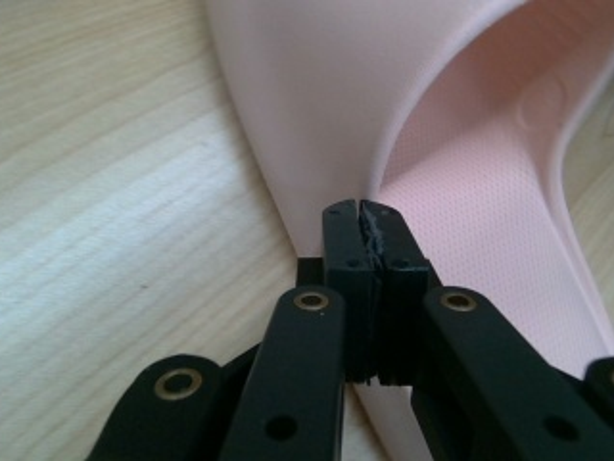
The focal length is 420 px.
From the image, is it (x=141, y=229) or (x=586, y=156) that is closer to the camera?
(x=141, y=229)

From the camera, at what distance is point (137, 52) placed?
5.46 inches

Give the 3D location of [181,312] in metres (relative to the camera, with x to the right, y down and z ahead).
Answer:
(-0.037, 0.024, 0.122)

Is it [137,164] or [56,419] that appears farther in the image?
[137,164]

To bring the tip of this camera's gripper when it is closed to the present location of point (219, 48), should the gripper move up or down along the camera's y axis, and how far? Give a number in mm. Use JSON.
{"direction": "up", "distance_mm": 69}

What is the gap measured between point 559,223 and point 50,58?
0.653 ft

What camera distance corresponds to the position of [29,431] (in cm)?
10.4

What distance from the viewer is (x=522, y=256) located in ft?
0.53

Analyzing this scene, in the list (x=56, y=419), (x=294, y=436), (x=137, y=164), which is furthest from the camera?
(x=137, y=164)

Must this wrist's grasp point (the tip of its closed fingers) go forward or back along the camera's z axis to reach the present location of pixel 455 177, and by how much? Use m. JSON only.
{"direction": "forward", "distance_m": 0.049}

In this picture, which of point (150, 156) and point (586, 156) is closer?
point (150, 156)

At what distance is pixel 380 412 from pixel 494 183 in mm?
108

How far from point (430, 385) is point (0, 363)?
0.10m

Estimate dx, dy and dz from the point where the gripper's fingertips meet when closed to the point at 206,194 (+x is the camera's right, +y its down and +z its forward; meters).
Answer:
(-0.045, -0.018, 0.021)

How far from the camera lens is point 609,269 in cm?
17.9

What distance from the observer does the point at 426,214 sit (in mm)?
151

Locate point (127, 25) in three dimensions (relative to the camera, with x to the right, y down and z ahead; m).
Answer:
(-0.060, -0.069, 0.140)

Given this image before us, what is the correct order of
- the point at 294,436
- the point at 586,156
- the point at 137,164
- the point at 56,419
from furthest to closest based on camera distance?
the point at 586,156
the point at 137,164
the point at 56,419
the point at 294,436

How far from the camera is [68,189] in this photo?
4.77 inches

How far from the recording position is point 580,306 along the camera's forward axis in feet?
0.55

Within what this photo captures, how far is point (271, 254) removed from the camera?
0.14 metres

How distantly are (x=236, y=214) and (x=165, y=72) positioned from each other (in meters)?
0.05

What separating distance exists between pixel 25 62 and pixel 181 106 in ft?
0.15

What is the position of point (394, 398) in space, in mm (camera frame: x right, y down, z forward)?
(21, 40, 99)

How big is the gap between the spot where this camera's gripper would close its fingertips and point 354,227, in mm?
22

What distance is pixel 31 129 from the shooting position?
12.3cm
